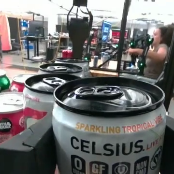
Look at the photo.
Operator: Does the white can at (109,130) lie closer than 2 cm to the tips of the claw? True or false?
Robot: false
